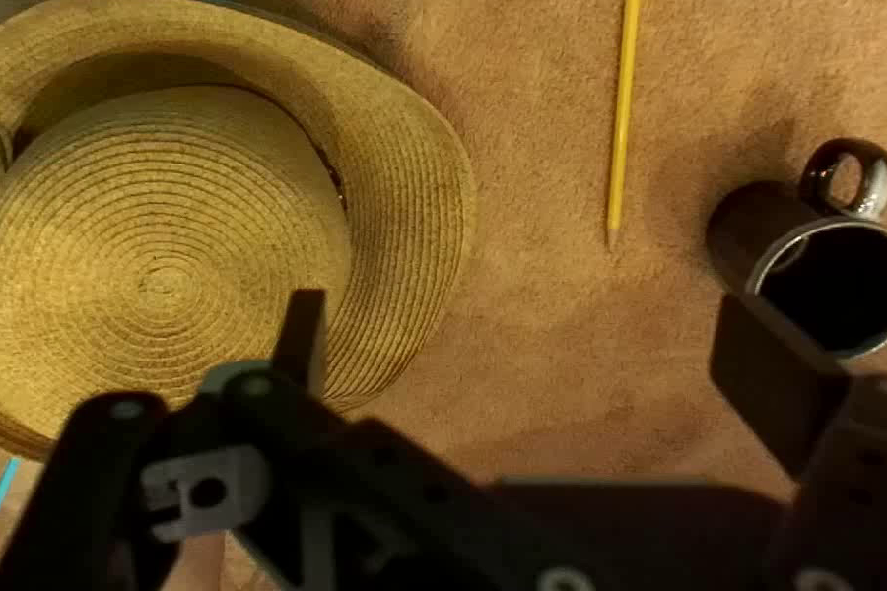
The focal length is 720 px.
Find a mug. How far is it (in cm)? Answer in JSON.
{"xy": [793, 228], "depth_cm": 32.9}
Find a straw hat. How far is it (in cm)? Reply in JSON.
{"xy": [159, 164], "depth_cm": 30.0}
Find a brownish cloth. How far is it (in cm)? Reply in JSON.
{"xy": [824, 28], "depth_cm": 36.9}
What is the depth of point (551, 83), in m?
0.391
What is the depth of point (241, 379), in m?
0.115
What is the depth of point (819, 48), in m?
0.373
